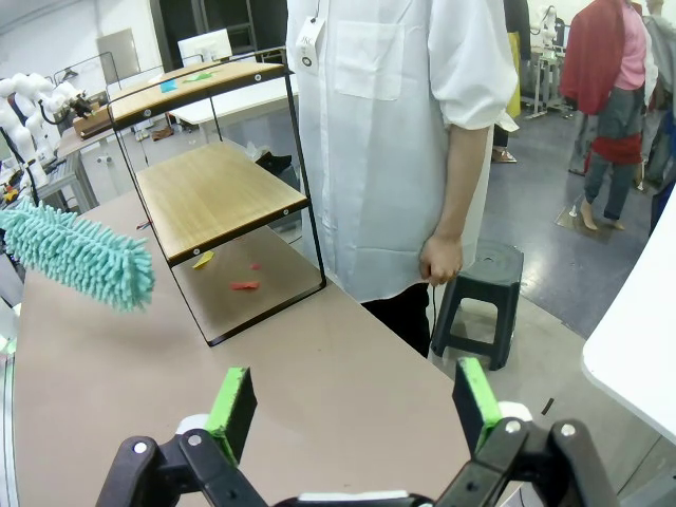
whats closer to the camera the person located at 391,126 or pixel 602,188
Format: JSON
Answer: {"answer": "person located at 391,126"}
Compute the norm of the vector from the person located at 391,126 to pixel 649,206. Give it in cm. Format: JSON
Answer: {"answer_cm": 274}
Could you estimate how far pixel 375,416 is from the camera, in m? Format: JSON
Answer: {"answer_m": 0.42}
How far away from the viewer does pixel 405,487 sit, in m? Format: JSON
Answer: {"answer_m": 0.34}
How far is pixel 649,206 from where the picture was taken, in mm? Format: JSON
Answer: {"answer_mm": 2159}
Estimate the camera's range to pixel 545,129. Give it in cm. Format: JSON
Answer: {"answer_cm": 352}
